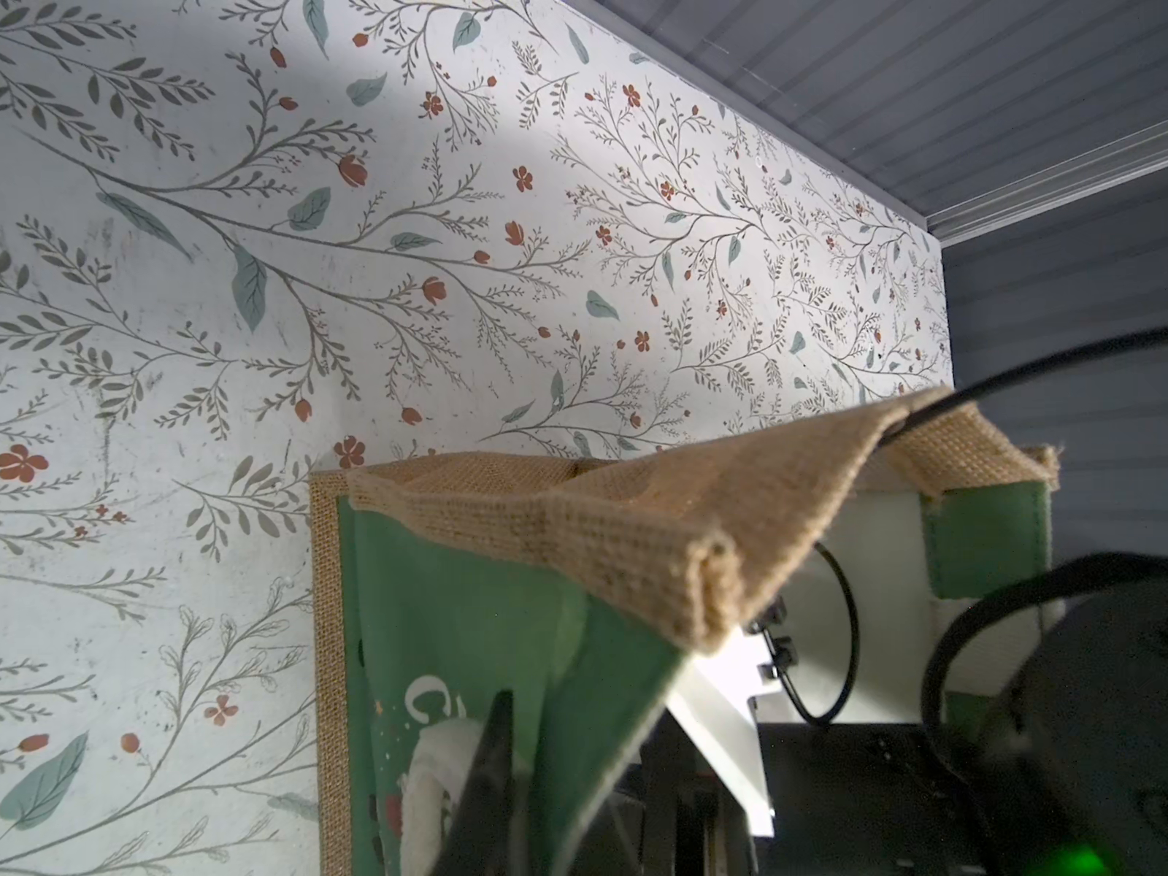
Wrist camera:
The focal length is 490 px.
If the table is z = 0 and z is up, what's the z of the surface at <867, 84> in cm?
Its height is 5.7cm.
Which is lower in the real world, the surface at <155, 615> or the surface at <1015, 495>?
The surface at <155, 615> is lower.
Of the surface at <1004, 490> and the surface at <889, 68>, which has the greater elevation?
It's the surface at <1004, 490>.
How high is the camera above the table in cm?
It's 27.7cm up.
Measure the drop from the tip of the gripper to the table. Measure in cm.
The tips are 19.1cm up.
